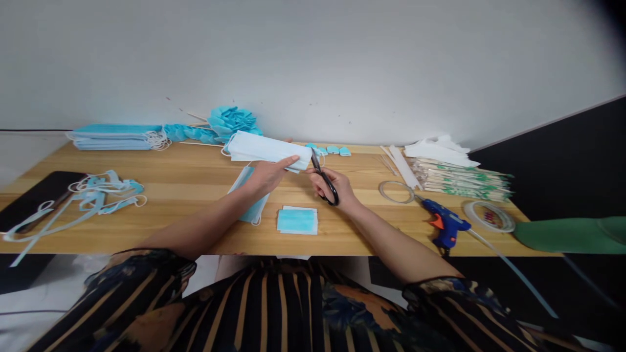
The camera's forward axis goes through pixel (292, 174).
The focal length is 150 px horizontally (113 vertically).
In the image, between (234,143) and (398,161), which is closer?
(234,143)

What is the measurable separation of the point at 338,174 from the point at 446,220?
0.284 metres

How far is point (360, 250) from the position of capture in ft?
0.988

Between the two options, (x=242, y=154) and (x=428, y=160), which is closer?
(x=242, y=154)

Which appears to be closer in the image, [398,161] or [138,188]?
[138,188]

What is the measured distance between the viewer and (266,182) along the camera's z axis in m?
0.283

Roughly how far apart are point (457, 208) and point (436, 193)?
0.060m

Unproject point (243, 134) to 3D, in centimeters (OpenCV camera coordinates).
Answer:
(-9.6, -10.5, 30.3)

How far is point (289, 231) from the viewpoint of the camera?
30.8cm

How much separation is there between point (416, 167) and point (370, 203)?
0.223 meters

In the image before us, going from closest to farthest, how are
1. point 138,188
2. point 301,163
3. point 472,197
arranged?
point 301,163 < point 138,188 < point 472,197

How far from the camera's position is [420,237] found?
0.322 meters

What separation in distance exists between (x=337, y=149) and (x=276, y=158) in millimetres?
246

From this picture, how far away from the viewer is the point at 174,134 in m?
0.421

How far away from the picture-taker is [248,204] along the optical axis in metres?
0.285

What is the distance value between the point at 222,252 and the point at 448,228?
462 mm

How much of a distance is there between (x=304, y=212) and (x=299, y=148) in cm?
17.7

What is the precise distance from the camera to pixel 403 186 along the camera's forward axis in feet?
1.321

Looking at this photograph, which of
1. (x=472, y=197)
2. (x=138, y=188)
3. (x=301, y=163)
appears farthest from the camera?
(x=472, y=197)

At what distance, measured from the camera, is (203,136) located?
0.426 m

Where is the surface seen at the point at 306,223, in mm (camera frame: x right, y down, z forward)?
(30, 131, 313)

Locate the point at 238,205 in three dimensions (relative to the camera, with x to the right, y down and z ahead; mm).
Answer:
(-94, 69, 267)

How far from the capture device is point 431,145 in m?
0.474
